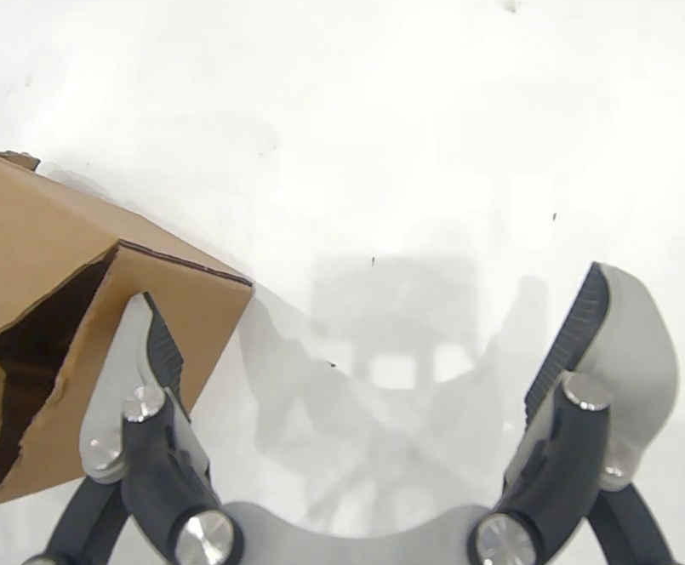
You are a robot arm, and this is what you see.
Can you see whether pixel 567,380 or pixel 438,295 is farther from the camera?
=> pixel 438,295
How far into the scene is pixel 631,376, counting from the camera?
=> roughly 7.5 cm
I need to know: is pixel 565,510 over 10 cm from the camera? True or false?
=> false
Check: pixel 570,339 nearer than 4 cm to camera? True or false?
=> false
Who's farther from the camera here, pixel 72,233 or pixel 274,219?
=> pixel 274,219
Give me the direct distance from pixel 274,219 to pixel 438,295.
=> roughly 8.2 cm
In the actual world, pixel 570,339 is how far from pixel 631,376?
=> roughly 1.4 cm
